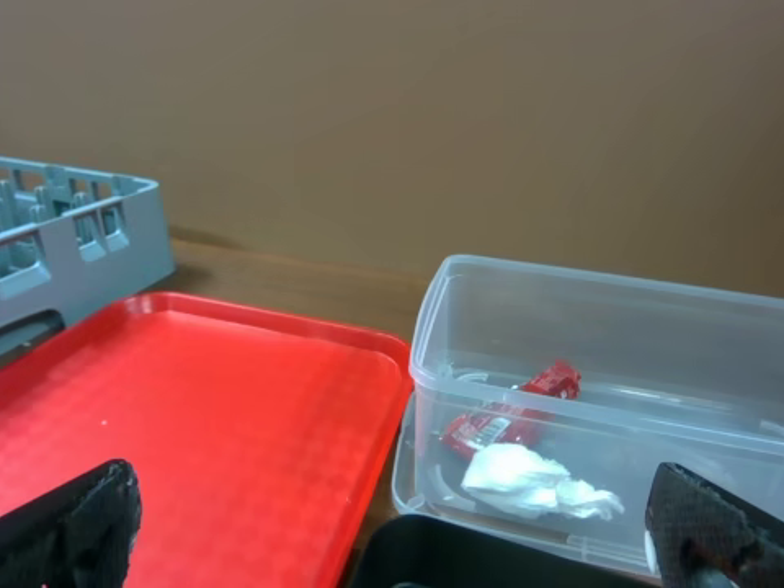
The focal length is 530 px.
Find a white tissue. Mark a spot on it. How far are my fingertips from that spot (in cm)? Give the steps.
Where the fingertips would meet: at (392, 486), depth ≈ 9.5 cm
White tissue: at (516, 481), depth ≈ 29.6 cm
Forward = object depth − fingertip depth = 29.6 − 9.5 = 20.1 cm
Right of the fingertips ≈ 6.9 cm
Down from the fingertips ≈ 7.1 cm
Distance = √(forward² + right² + down²) = √(20.1² + 6.9² + 7.1²) = 22.4 cm
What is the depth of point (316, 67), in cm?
57.4
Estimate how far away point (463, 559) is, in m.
0.26
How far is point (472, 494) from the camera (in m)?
0.31
